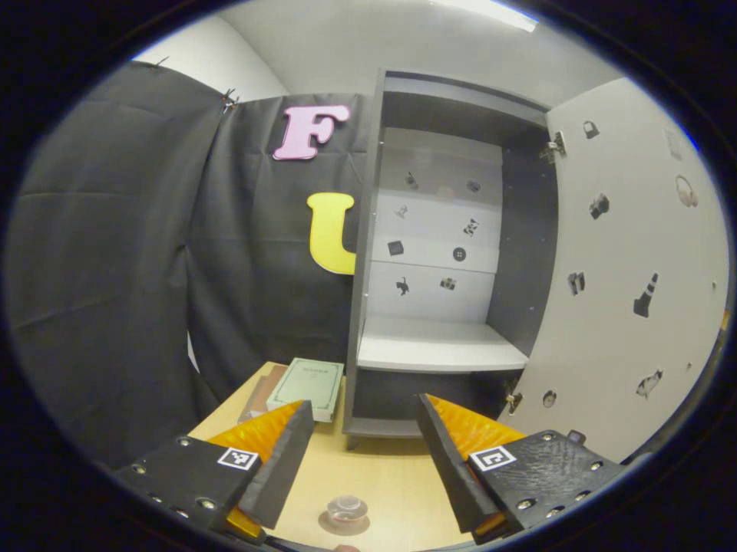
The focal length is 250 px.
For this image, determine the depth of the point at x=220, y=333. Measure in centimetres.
82.6 centimetres
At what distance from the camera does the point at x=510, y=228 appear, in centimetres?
56.2 centimetres
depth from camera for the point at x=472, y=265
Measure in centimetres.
64.4 centimetres
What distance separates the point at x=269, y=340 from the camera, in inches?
34.5 inches
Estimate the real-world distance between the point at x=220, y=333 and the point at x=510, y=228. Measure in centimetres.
107.9 centimetres
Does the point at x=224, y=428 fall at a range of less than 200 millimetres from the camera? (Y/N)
N
